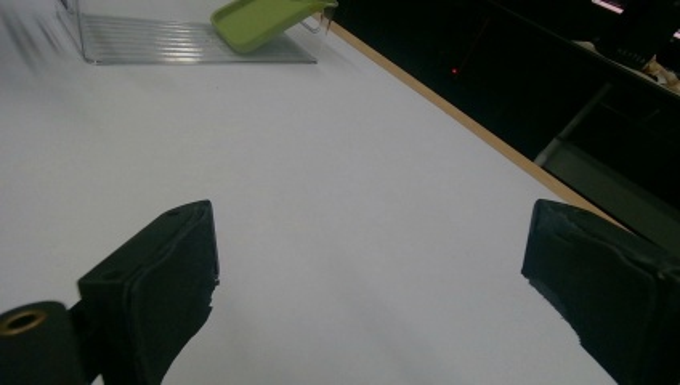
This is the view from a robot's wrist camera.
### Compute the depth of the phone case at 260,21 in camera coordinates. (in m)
0.389 meters.

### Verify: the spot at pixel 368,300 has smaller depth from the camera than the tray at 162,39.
Yes.

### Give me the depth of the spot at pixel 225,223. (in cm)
21.2 centimeters.

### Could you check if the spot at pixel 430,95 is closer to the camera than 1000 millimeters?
Yes.

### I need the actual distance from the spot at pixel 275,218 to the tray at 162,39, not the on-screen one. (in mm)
253 millimeters.

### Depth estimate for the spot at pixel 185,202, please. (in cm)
21.3 centimeters.

